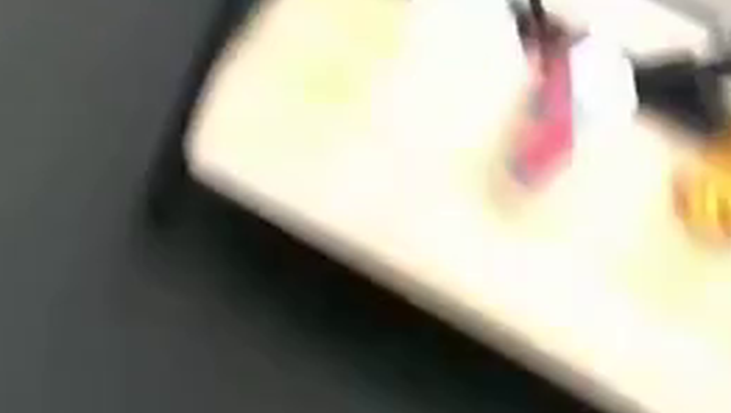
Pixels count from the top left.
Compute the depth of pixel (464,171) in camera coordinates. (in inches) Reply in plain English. As far as I can tell, pixel (464,171) is 17.2 in from the camera.
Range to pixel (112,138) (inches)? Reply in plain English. The distance from the camera to pixel (112,138) comes out to 16.3 in.
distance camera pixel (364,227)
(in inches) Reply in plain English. From where the picture was taken, pixel (364,227) is about 15.1 in away.
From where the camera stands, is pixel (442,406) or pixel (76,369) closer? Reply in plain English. Pixel (442,406) and pixel (76,369) differ in depth, and the closer of them is pixel (76,369).
